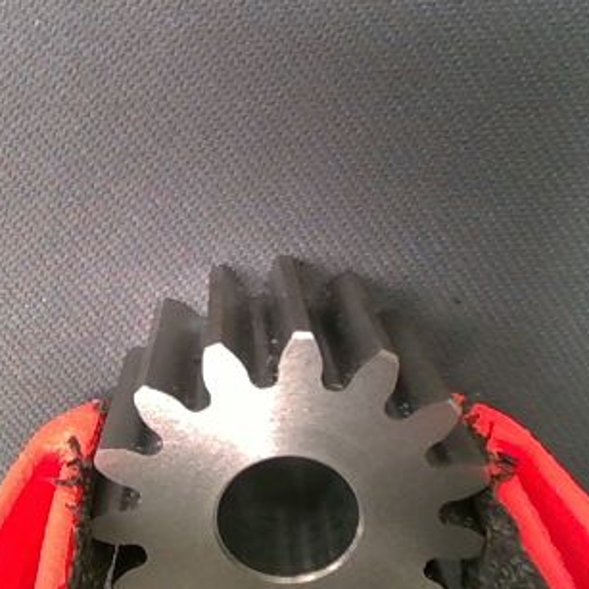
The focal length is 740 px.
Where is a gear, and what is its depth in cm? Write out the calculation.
Pixel: (286, 451)
Edge pixels: (96, 456), (485, 477)
Span in the image = √((485 - 96)² + (477 - 456)²) = 390 px
Physical span ≈ 4.0 cm
Distance from the camera = focal length · physical span / span in the image = 740 · 4.0 / 390 = 7.6 cm
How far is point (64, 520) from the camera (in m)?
0.072
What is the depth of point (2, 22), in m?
0.088
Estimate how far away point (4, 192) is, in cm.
9.4
